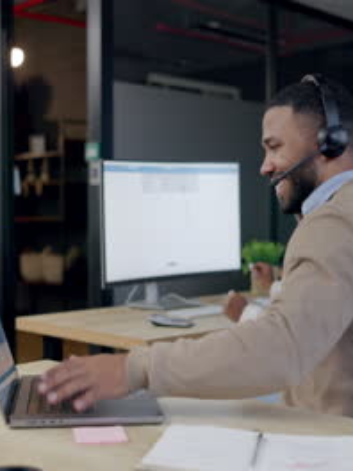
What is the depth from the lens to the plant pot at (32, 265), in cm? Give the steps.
Edges: (30, 251), (30, 282)
True span parallel to the image plane ≈ 26.9 cm
Span in pixels = 282 - 251 = 31 px
Focal length ≈ 730 px
Depth = focal length * true span / span in pixels = 730 * 26.9 / 31 = 633.5 cm
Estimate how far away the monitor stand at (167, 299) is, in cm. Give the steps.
Edges: (126, 297), (200, 304)
True span parallel to the image plane ≈ 28.0 cm
Span in pixels = sqrt((200 - 126)^2 + (304 - 297)^2) = 74 px
Depth = focal length * true span / span in pixels = 730 * 28.0 / 74 = 276.2 cm
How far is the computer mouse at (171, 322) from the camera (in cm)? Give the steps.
Edges: (149, 320), (193, 323)
True span parallel to the image plane ≈ 14.0 cm
Span in pixels = sqrt((193 - 149)^2 + (323 - 320)^2) = 44 px
Depth = focal length * true span / span in pixels = 730 * 14.0 / 44 = 232.3 cm
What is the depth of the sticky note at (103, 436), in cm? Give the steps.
Edges: (73, 436), (127, 435)
True span parallel to the image plane ≈ 8.3 cm
Span in pixels = sqrt((127 - 73)^2 + (436 - 435)^2) = 54 px
Depth = focal length * true span / span in pixels = 730 * 8.3 / 54 = 112.2 cm
